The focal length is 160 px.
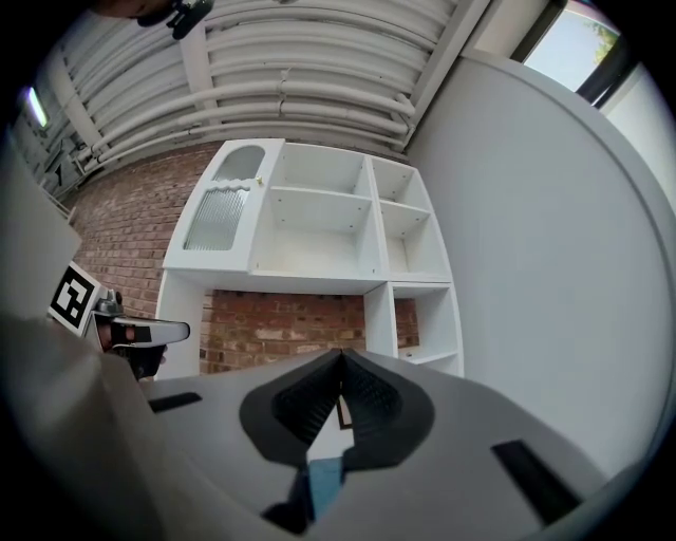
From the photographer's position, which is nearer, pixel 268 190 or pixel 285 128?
pixel 268 190

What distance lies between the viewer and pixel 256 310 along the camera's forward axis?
0.644 m

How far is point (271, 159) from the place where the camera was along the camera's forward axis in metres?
0.528

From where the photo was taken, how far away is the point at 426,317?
0.635 meters

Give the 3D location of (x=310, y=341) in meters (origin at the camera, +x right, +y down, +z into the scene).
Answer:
(-0.131, 0.304, 0.648)

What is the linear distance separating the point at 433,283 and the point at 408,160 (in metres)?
1.354

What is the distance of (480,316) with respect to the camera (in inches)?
23.38

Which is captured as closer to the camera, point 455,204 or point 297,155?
point 297,155

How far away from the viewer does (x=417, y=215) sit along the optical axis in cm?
64.6

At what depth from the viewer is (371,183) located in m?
0.612

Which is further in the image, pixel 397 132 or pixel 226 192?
pixel 397 132

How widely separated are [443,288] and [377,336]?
11.99 inches

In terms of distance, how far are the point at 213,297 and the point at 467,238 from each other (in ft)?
4.247

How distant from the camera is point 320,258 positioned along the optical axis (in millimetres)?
712

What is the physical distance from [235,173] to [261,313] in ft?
1.900

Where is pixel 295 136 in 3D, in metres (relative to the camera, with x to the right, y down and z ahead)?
(-0.381, -1.133, 1.080)

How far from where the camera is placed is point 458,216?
0.760m

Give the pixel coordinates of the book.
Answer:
(322, 480)
